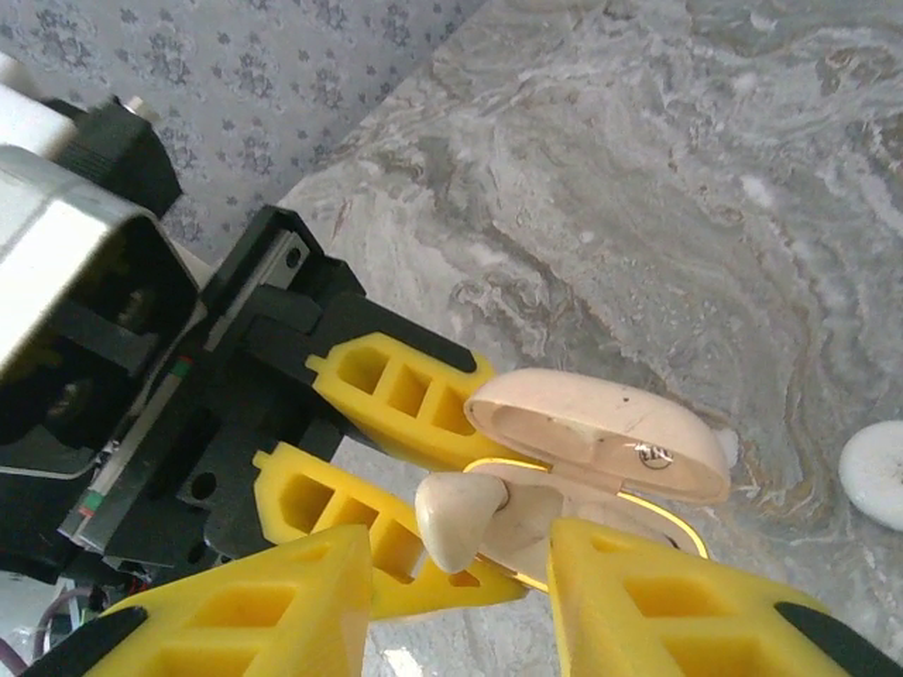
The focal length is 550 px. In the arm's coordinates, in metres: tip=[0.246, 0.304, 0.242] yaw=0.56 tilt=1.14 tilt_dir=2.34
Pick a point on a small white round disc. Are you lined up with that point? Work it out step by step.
Small white round disc: pixel (872, 452)
Where the gripper would land if lowered vertically: (655, 668)
Offset right in the picture ~ 0.116 m
Offset up in the picture ~ 0.078 m
Picture right, in the arm's axes = (cos(yaw), sin(yaw)) = (cos(0.56), sin(0.56)) = (0.847, 0.531)
Picture up, in the arm's axes = (-sin(yaw), cos(yaw)) = (-0.531, 0.847)
Move = offset right * picture right + offset up * picture up = 0.116 * (0.847, 0.531) + 0.078 * (-0.531, 0.847) = (0.057, 0.128) m
Goal = tip + move = (0.246, 0.304) + (0.057, 0.128) = (0.303, 0.432) m
Distance to move = sqrt(0.057**2 + 0.128**2) = 0.140 m
Lined up (within 0.02 m)? 0.140 >= 0.02, so no
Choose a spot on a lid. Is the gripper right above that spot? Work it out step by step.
Lid: pixel (628, 429)
Where the gripper would land if lowered vertically: (655, 668)
Offset right in the picture ~ 0.031 m (measured in the arm's xy plane; from this camera angle, the point appears left of the landing spot)
Offset up in the picture ~ 0.019 m
Picture right, in the arm's axes = (cos(yaw), sin(yaw)) = (cos(0.56), sin(0.56)) = (0.847, 0.531)
Picture up, in the arm's axes = (-sin(yaw), cos(yaw)) = (-0.531, 0.847)
Move = offset right * picture right + offset up * picture up = 0.031 * (0.847, 0.531) + 0.019 * (-0.531, 0.847) = (0.016, 0.033) m
Goal = tip + move = (0.246, 0.304) + (0.016, 0.033) = (0.262, 0.337) m
Distance to move = sqrt(0.016**2 + 0.033**2) = 0.037 m
Lined up (within 0.02 m)? 0.037 >= 0.02, so no
